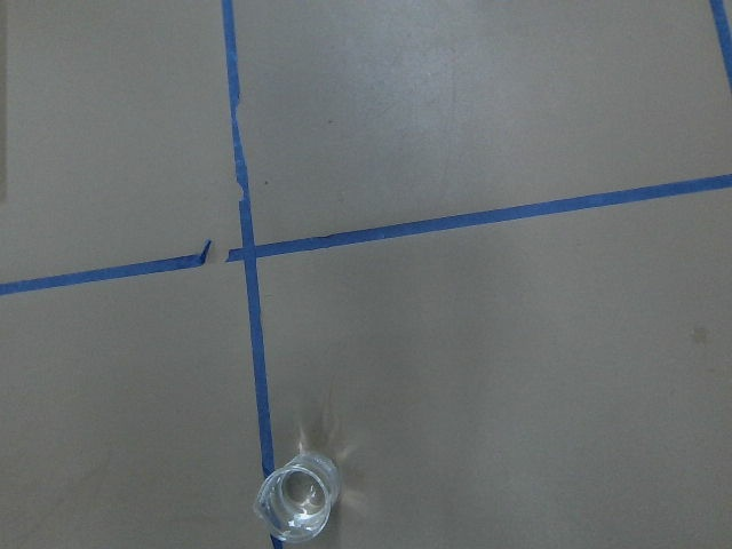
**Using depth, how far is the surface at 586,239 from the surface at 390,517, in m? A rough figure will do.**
around 0.26 m

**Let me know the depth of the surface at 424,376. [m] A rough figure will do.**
around 0.41 m

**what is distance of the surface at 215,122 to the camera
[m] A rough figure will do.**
around 0.46 m

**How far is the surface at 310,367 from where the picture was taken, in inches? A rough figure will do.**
around 17 in

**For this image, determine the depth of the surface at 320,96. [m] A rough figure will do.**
around 0.45 m

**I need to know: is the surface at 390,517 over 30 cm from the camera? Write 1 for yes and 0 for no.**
1

